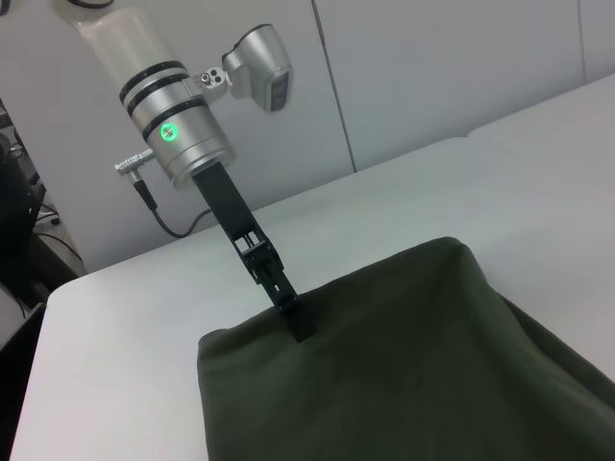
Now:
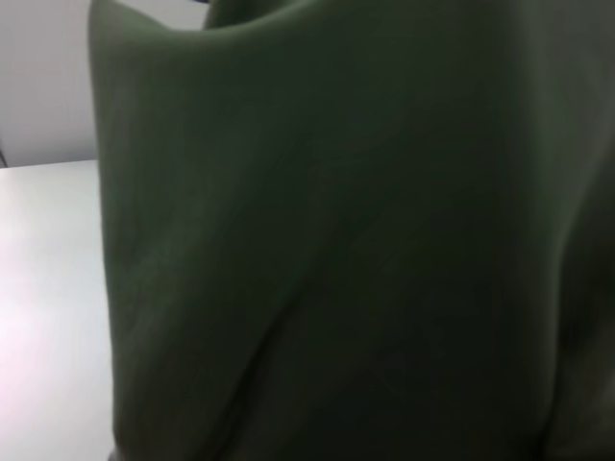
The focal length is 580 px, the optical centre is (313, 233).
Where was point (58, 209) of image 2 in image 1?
[133, 309]
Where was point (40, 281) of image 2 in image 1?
[132, 383]
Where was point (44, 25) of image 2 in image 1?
[86, 151]
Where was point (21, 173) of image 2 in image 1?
[99, 278]
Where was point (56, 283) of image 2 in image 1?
[143, 382]
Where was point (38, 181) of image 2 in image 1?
[114, 284]
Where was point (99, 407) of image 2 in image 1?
out of view
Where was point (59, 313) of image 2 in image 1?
[150, 409]
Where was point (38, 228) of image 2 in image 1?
[122, 331]
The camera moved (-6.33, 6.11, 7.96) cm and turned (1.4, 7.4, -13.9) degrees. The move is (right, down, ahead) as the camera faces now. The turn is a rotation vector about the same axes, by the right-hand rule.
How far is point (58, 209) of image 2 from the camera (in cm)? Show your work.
Same point in image 1: (133, 309)
Lens distortion: small
Without the rotation = (133, 309) rotated by (-1.4, -7.4, 13.9) degrees = (31, 270)
Parallax in y = 270 − 209 = 61 px
Pixels from centre = 270 − 233 = 37 px
Depth = (focal length × move down − pixels from centre × move ahead) ÷ parallax = (580 × 6.11 − 37 × 7.96) ÷ 61 = (3543.8 − 294.52) ÷ 61 = 3249.28 ÷ 61 = 53.3 cm
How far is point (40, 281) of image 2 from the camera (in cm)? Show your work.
Same point in image 1: (132, 383)
Lens distortion: small
Without the rotation = (132, 383) rotated by (-1.4, -7.4, 13.9) degrees = (10, 346)
Parallax in y = 346 − 281 = 65 px
Pixels from centre = 346 − 233 = 113 px
Depth = (focal length × move down − pixels from centre × move ahead) ÷ parallax = (580 × 6.11 − 113 × 7.96) ÷ 65 = (3543.8 − 899.48) ÷ 65 = 2644.32 ÷ 65 = 40.7 cm
